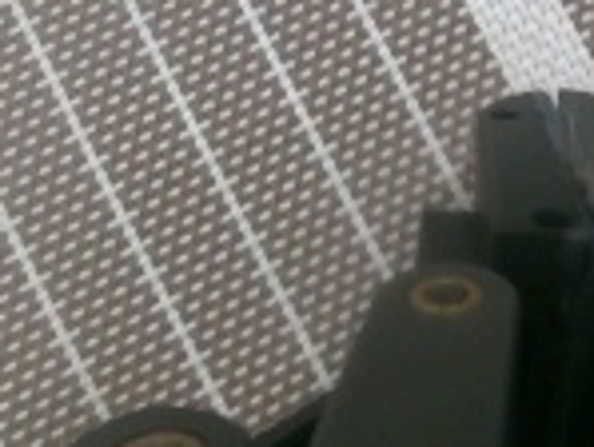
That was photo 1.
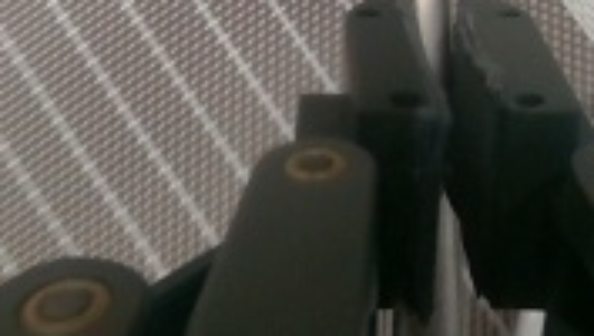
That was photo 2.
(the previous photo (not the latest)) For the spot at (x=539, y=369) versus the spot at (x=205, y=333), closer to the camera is the spot at (x=539, y=369).
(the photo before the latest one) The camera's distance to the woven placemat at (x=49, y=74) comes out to 12 cm.
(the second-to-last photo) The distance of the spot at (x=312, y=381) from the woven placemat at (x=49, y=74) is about 5 cm.
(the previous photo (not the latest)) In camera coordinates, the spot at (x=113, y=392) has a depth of 11 cm.
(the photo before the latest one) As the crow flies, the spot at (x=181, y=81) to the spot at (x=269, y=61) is 1 cm.
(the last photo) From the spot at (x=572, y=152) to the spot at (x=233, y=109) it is 9 cm.
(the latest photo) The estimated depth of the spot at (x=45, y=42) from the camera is 16 cm.
